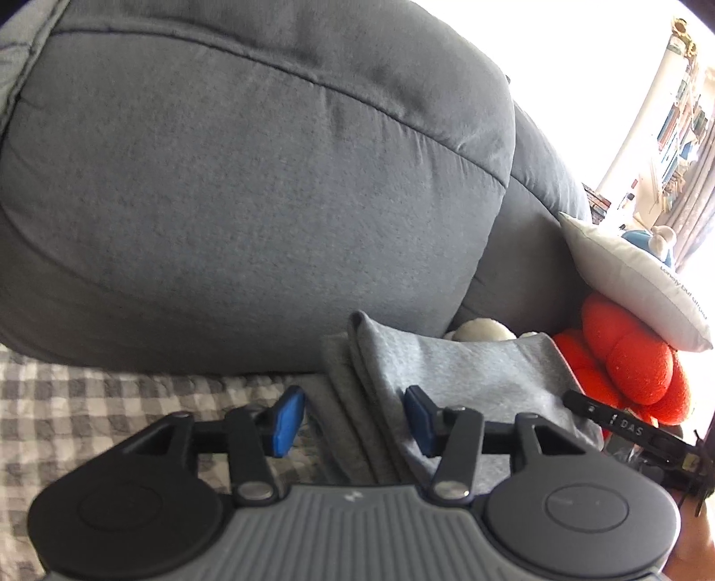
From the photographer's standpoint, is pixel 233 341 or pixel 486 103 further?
pixel 486 103

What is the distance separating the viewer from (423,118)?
0.962ft

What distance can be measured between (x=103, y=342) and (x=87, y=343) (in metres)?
0.015

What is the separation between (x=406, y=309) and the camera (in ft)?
1.080

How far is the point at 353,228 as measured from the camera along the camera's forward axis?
0.870 ft

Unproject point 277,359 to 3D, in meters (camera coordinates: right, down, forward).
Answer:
(-0.065, 0.039, 0.283)

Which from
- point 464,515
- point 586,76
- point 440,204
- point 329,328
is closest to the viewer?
point 464,515

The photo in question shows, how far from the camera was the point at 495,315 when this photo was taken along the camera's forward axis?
1.685 ft

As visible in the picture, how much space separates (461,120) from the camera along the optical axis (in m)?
0.312

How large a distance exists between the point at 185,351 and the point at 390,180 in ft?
0.734

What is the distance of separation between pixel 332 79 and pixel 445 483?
11.93 inches

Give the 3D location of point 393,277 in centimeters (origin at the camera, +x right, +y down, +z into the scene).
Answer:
(3.8, -3.4, 30.3)

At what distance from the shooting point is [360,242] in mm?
272

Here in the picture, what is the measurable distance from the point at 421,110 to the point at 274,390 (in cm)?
31.0

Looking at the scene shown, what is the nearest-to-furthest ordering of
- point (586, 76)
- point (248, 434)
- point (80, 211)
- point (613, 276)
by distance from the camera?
point (248, 434), point (80, 211), point (613, 276), point (586, 76)

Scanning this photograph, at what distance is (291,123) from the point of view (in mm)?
224

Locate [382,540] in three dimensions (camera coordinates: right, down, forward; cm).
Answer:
(0.5, 3.8, 4.7)

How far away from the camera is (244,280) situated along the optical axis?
229 mm

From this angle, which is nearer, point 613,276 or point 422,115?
point 422,115

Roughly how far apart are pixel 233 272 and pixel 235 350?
0.066m

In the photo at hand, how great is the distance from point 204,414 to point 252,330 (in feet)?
0.262

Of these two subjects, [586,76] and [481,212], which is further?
[586,76]

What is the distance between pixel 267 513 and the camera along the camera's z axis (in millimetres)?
53
